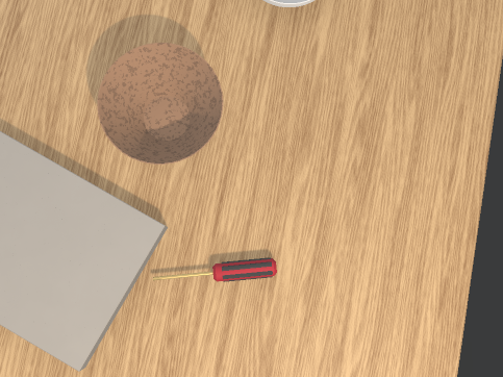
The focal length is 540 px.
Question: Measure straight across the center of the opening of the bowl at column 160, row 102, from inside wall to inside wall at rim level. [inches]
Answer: 5.1 inches

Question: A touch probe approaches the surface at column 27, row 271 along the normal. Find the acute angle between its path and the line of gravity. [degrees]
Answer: 0 deg

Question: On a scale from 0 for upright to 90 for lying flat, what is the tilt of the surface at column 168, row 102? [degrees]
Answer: 90 deg

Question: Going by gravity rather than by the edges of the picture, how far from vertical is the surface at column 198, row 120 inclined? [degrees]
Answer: 34 deg

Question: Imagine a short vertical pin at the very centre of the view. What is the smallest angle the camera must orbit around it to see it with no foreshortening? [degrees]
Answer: 81 deg

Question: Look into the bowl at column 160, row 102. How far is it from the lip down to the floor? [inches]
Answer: 2.3 inches

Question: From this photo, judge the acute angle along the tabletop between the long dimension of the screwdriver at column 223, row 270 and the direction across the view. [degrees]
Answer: 6 deg

